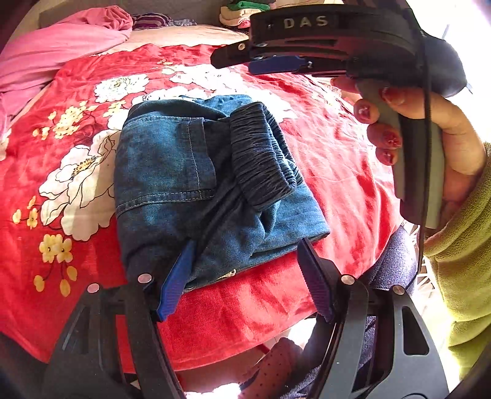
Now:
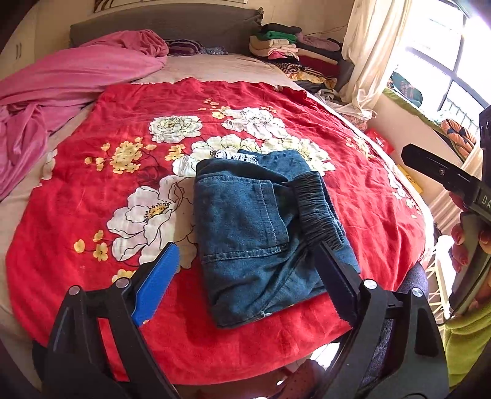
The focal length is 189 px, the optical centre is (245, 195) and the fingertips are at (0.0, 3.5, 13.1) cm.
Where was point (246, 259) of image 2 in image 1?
[157, 205]
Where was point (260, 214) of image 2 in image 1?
[181, 152]
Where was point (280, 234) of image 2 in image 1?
[204, 175]
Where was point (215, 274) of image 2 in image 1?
[125, 229]
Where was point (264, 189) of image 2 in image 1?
[192, 125]
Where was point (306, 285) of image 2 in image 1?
[241, 248]
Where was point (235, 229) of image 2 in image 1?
[149, 169]
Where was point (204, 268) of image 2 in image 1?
[117, 223]
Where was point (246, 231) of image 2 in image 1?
[161, 170]
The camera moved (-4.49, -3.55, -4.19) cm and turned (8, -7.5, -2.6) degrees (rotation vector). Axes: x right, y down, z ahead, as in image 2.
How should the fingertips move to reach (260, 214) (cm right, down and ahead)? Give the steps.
In image 1: (181, 152)
Lens distortion: small
With the camera's turn undone = (181, 152) rotated by (-8, 7.5, 2.6) degrees = (210, 178)
Disparity in x = 210 - 260 = -50 px
Pixels from centre = 210 - 245 = -35 px
Depth = (focal length * move right - pixels from centre * move ahead) / disparity = (189 * (-4.49) - (-35) * (-4.19)) / (-50) = (-848.61 - 146.65) / (-50) = -995.26 / (-50) = 19.9 cm
Right of the camera = (x - centre x) * depth / focal length = (260 - 245) * 19.9 / 189 = 1.6 cm
Down from the camera = (y - centre y) * depth / focal length = (214 - 195) * 19.9 / 189 = 2.0 cm
From the fingertips = (right, down, depth) - fingertips = (1.6, 2.0, 19.9) - (0.0, 3.5, 13.1) = (1.6, -1.5, 6.8) cm
Between the fingers? no
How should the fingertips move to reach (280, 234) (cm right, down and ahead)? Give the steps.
In image 1: (204, 175)
Lens distortion: small
With the camera's turn undone = (204, 175) rotated by (-8, 7.5, 2.6) degrees = (230, 200)
Disparity in x = 230 - 280 = -50 px
Pixels from centre = 230 - 245 = -15 px
Depth = (focal length * move right - pixels from centre * move ahead) / disparity = (189 * (-4.49) - (-15) * (-4.19)) / (-50) = (-848.61 - 62.85) / (-50) = -911.46 / (-50) = 18.2 cm
Right of the camera = (x - centre x) * depth / focal length = (280 - 245) * 18.2 / 189 = 3.4 cm
Down from the camera = (y - centre y) * depth / focal length = (234 - 195) * 18.2 / 189 = 3.8 cm
From the fingertips = (right, down, depth) - fingertips = (3.4, 3.8, 18.2) - (0.0, 3.5, 13.1) = (3.4, 0.3, 5.1) cm
Between the fingers? no
